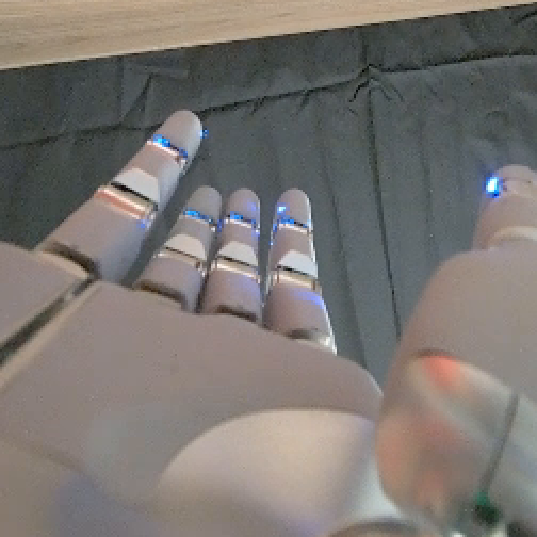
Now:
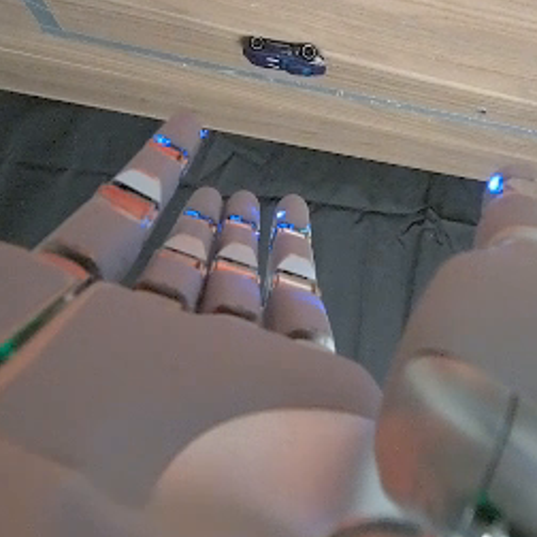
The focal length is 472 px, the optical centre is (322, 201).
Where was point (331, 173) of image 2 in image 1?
[260, 63]
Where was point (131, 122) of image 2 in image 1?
[26, 79]
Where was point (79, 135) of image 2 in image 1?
out of view
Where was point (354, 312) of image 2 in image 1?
[325, 195]
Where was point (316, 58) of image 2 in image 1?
out of view
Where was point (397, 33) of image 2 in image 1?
out of view
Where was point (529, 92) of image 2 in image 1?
out of view
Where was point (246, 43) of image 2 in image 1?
out of view
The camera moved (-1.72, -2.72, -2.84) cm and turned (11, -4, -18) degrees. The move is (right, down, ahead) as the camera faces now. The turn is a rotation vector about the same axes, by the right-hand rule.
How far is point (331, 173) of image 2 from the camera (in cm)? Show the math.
Match in image 1: (260, 63)
Lens distortion: small, but non-square pixels can throw off triangulation
Estimated depth ≈ 84.0 cm
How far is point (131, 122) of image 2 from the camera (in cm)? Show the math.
Match in image 1: (26, 79)
Lens distortion: small, but non-square pixels can throw off triangulation
Estimated depth ≈ 76.4 cm
